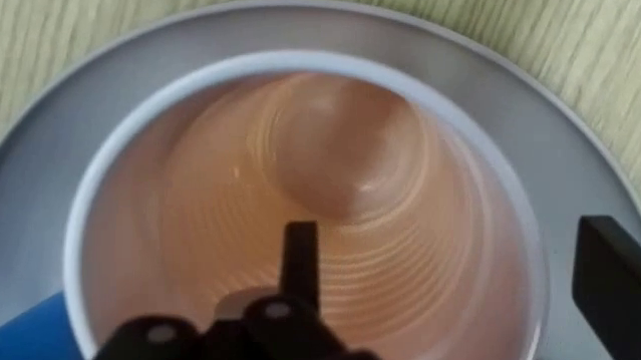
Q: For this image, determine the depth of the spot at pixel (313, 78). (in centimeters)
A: It's roughly 23.6 centimeters from the lens.
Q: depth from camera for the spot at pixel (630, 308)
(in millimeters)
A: About 138 millimeters.
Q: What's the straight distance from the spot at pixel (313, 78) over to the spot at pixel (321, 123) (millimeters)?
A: Approximately 16 millimeters.
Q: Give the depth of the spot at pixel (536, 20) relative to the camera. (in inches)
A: About 9.4 inches.
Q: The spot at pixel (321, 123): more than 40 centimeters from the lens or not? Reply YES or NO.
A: NO.
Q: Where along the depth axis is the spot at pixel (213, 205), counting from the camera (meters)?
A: Roughly 0.219 meters.
